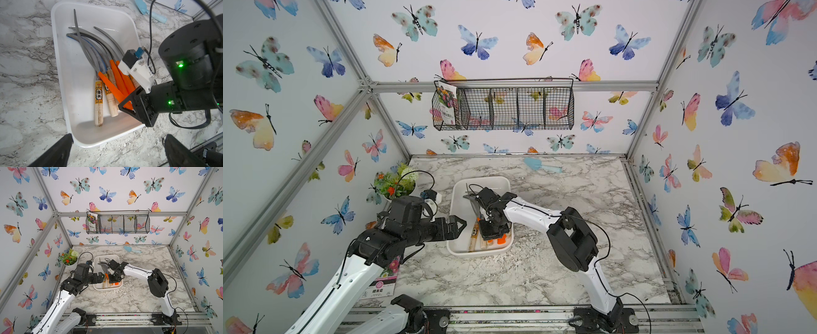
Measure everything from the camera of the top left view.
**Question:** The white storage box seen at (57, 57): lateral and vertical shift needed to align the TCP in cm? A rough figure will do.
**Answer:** Left 13 cm and up 4 cm

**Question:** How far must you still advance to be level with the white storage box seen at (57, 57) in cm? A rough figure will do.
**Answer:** 15 cm

